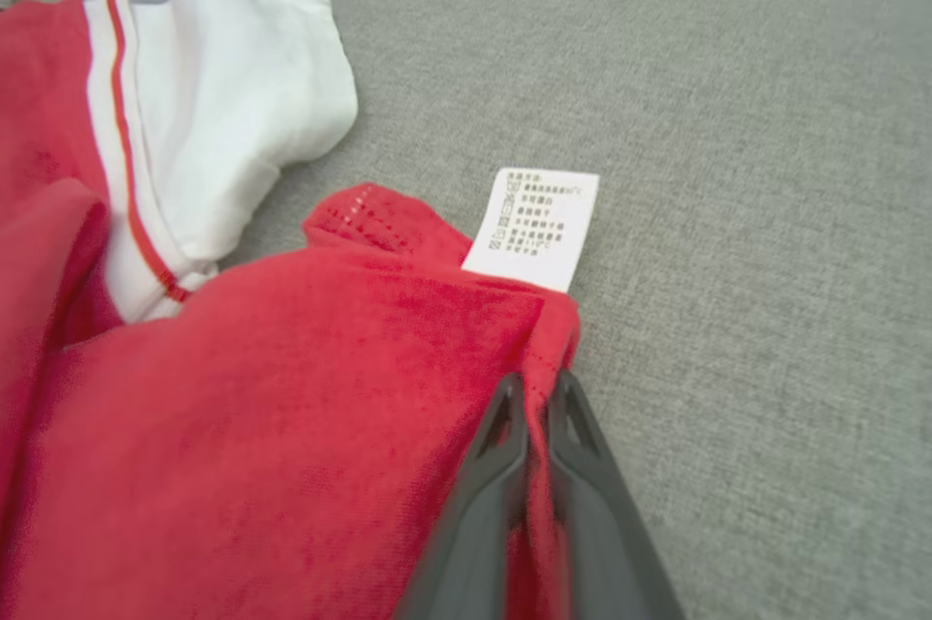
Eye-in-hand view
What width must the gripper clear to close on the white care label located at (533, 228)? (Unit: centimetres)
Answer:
2.5
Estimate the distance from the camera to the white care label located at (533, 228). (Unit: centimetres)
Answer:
11.1
